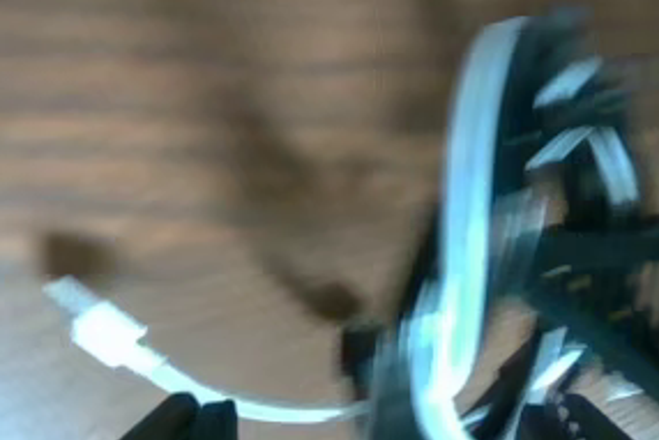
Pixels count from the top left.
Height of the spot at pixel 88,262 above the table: 0.0 cm
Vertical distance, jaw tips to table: 14.6 cm
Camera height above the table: 22.1 cm
